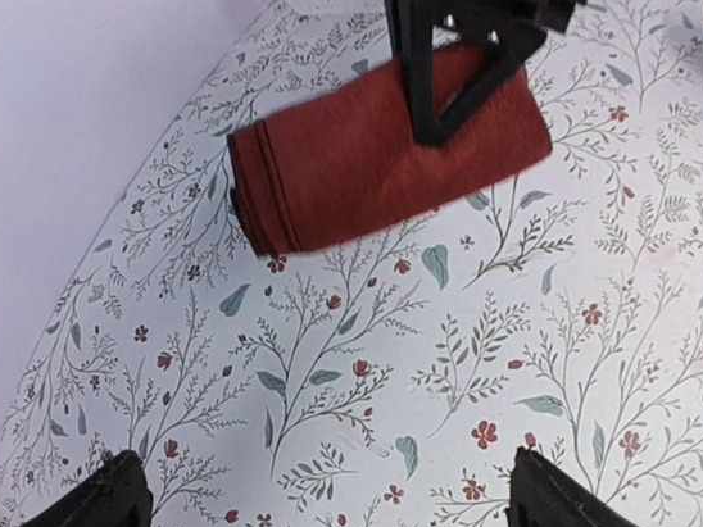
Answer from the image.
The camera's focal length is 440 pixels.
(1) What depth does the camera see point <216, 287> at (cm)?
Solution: 35 cm
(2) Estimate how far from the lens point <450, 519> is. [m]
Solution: 0.23 m
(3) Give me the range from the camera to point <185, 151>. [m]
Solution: 0.43 m
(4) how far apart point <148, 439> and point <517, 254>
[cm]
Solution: 32 cm
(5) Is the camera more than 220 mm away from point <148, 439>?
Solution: yes
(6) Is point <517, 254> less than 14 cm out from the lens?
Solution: no
